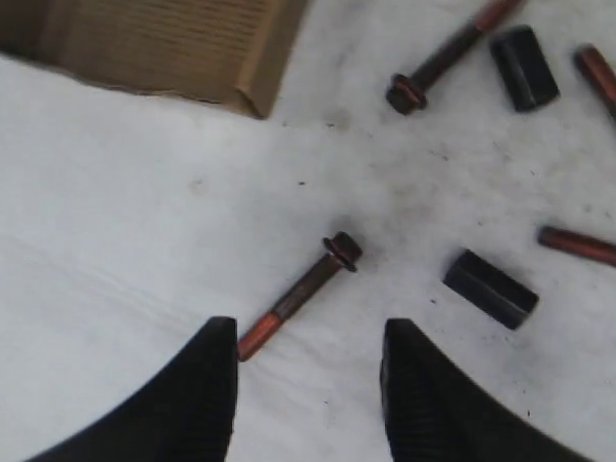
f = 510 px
Which is at less depth: the spot at pixel column 162, row 400 or the spot at pixel column 551, row 70?
Depth-wise, of the spot at pixel column 162, row 400 and the spot at pixel column 551, row 70, the nearer is the spot at pixel column 162, row 400.
What's the as-the-crow-flies distance from the spot at pixel column 162, row 400 to the spot at pixel column 108, row 401?
The real-world distance between the spot at pixel column 162, row 400 and the spot at pixel column 108, row 401 is approximately 0.190 m.
Where along the depth axis is the spot at pixel column 6, row 63, counting from the camera?
Along the camera's viewing axis, the spot at pixel column 6, row 63 is 0.274 m out.
